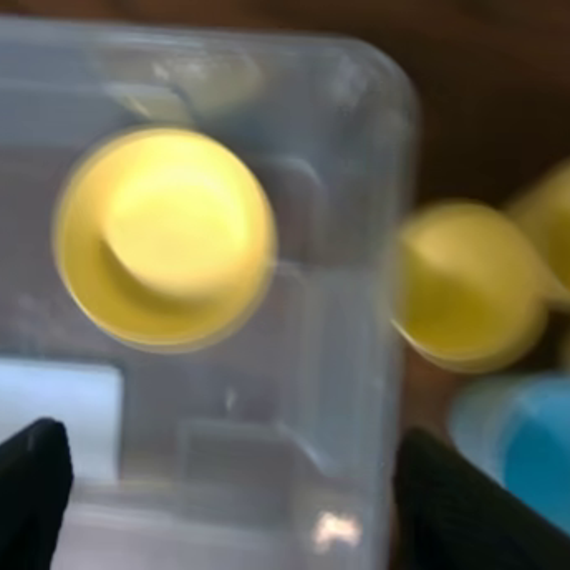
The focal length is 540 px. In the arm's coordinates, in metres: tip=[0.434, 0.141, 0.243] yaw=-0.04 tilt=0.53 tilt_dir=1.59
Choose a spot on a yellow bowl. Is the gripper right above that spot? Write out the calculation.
Yellow bowl: at (161, 216)
Spot straight below the gripper: (241, 363)
Offset right in the picture ≈ -0.050 m
Offset up in the picture ≈ 0.091 m
Picture right, in the arm's axes = (cos(yaw), sin(yaw)) = (cos(-0.04), sin(-0.04)) = (0.999, -0.040)
Picture up, in the arm's axes = (-sin(yaw), cos(yaw)) = (0.040, 0.999)
Move = offset right * picture right + offset up * picture up = -0.050 * (0.999, -0.040) + 0.091 * (0.040, 0.999) = (-0.046, 0.093) m
Goal = tip + move = (0.434, 0.141) + (-0.046, 0.093) = (0.388, 0.234) m
Distance to move = sqrt((-0.046)^2 + 0.093^2) = 0.104 m
Lined up (within 0.02 m)? 0.104 >= 0.02, so no
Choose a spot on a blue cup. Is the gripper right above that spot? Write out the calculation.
Blue cup: at (549, 431)
Spot straight below the gripper: (241, 363)
Offset right in the picture ≈ 0.157 m
Offset up in the picture ≈ -0.028 m
Picture right, in the arm's axes = (cos(yaw), sin(yaw)) = (cos(-0.04), sin(-0.04)) = (0.999, -0.040)
Picture up, in the arm's axes = (-sin(yaw), cos(yaw)) = (0.040, 0.999)
Move = offset right * picture right + offset up * picture up = 0.157 * (0.999, -0.040) + (-0.028) * (0.040, 0.999) = (0.156, -0.034) m
Goal = tip + move = (0.434, 0.141) + (0.156, -0.034) = (0.590, 0.107) m
Distance to move = sqrt(0.156^2 + (-0.034)^2) = 0.160 m
Lined up (within 0.02 m)? 0.160 >= 0.02, so no
